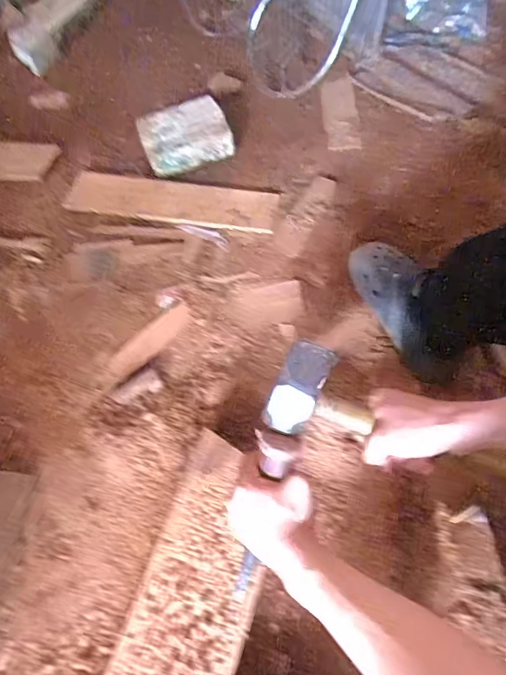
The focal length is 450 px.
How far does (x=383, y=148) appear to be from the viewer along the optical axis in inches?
38.17

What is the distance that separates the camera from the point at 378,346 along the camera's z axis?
2.468 feet

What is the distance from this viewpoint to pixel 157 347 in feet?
2.39

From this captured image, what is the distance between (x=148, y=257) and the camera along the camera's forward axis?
0.82 m

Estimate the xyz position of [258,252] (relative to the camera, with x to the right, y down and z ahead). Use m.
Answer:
(0.010, -0.155, 0.817)

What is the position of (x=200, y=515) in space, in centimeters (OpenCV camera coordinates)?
(-6.2, 21.1, 53.5)

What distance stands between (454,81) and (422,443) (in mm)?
1027

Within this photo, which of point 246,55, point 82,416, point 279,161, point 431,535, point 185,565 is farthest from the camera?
point 246,55

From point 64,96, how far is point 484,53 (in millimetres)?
1081

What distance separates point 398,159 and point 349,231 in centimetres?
22.7

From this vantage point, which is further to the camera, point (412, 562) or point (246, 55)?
point (246, 55)

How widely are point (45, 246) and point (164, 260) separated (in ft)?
0.79

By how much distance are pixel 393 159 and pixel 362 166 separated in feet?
0.22

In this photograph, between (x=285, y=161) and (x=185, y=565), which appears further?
(x=285, y=161)

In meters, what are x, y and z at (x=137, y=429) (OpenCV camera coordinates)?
(-0.165, 0.131, 0.642)

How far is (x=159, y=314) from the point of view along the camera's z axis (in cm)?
76.3

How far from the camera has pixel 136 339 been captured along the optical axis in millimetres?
738

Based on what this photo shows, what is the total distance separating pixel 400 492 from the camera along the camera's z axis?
0.58 meters

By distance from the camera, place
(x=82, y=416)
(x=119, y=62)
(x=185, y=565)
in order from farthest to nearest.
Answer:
(x=119, y=62) → (x=82, y=416) → (x=185, y=565)

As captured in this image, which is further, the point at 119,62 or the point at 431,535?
the point at 119,62

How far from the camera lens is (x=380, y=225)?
0.86 m

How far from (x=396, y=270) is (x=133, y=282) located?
1.467 ft

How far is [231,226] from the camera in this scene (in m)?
0.84
